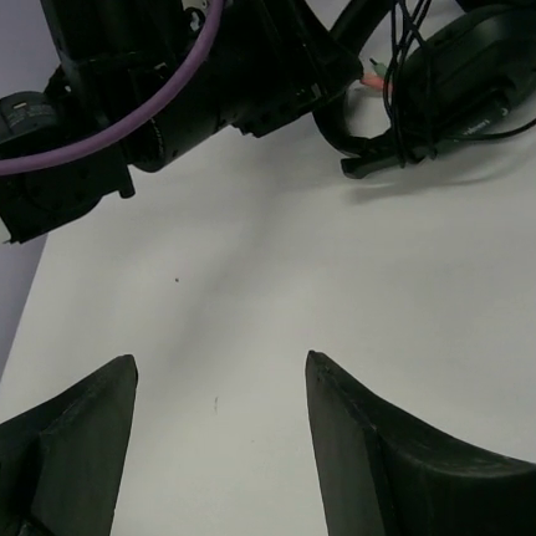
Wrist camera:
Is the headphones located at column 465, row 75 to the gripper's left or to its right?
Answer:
right
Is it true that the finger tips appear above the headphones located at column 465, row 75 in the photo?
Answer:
no
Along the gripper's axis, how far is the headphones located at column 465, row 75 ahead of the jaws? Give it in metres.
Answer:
0.206
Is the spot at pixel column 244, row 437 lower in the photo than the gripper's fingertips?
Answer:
yes
